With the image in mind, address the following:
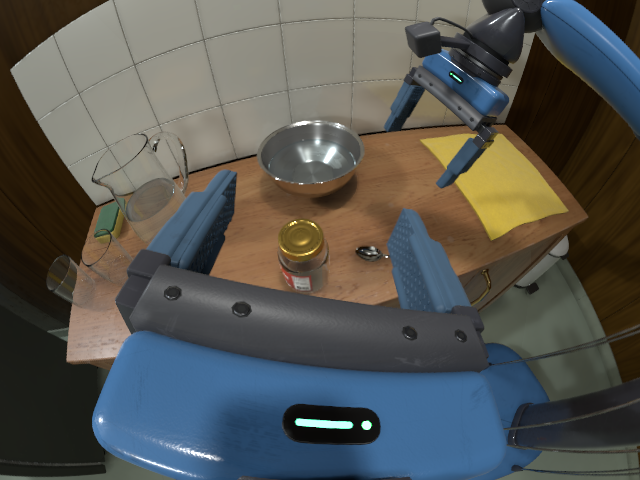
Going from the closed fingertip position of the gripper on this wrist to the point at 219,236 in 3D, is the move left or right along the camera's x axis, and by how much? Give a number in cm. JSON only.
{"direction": "left", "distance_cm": 4.8}

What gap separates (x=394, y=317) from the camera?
0.069 m

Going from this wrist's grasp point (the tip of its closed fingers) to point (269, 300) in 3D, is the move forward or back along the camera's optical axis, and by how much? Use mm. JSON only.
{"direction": "back", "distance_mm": 88}

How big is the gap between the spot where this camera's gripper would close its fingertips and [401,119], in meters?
0.246

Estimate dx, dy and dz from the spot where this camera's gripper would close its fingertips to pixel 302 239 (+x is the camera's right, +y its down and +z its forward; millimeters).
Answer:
(-21, 17, 189)

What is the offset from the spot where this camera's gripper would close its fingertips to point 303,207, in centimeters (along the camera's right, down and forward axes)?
(-3.0, -4.5, 36.0)

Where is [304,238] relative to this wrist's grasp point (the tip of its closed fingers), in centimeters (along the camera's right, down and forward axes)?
(-1.8, 1.5, 19.0)

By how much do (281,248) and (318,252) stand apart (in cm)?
4.7

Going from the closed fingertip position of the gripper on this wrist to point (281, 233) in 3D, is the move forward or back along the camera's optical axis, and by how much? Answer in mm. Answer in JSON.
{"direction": "forward", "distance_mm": 195}

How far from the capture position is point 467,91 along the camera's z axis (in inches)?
8.29

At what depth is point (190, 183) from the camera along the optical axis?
1.882 ft

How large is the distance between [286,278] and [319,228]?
9.6 cm

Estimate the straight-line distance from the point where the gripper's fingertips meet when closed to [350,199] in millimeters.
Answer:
378

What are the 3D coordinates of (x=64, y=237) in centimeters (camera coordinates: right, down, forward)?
(-83.2, -0.8, 59.6)

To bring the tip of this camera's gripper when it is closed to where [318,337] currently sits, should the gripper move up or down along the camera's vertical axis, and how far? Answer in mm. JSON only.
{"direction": "down", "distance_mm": 40}

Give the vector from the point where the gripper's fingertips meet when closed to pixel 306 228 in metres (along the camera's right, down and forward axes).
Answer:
(-0.016, 0.002, 0.200)

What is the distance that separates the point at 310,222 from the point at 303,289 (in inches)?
4.13

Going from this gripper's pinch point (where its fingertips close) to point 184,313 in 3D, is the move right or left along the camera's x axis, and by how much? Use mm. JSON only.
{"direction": "left", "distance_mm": 29}

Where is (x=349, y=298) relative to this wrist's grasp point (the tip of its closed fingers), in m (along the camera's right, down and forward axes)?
(0.047, 0.107, 0.252)

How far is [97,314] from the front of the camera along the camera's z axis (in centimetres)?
38.8
